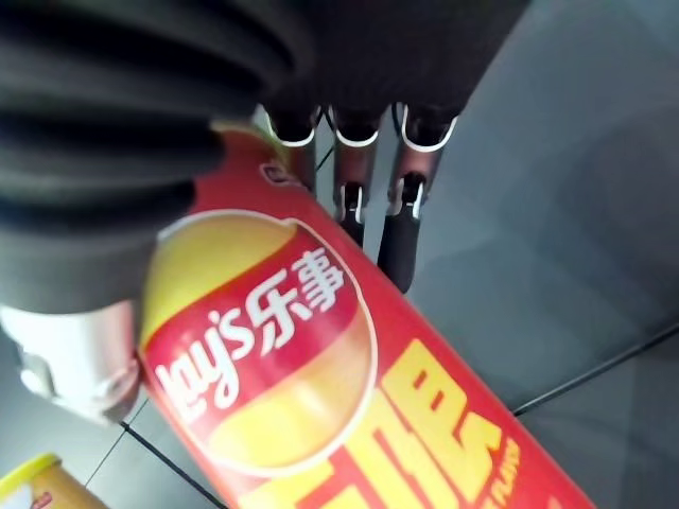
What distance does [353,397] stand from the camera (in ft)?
0.229

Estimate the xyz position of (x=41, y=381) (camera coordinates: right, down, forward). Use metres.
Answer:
(-0.056, 0.022, 0.067)

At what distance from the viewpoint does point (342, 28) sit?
0.178 feet

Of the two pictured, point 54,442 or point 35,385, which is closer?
point 35,385

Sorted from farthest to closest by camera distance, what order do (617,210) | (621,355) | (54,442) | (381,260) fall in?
(54,442), (621,355), (617,210), (381,260)

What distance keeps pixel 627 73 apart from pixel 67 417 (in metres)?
0.653

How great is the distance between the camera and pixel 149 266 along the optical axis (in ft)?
0.220

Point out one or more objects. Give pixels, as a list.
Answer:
- yellow emblem (318, 391)

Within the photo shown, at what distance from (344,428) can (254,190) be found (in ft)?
0.190

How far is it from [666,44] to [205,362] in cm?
22.2

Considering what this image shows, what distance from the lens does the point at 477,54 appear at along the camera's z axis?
0.062 metres

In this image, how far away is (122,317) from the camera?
0.217 ft

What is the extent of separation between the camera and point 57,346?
0.062 m

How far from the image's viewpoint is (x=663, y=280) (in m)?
0.172

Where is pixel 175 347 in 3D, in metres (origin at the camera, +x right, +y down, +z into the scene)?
(-0.032, 0.016, 0.072)

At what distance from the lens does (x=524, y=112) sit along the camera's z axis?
0.558 feet

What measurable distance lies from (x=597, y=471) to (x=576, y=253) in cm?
14.7

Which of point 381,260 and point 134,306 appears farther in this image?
point 381,260
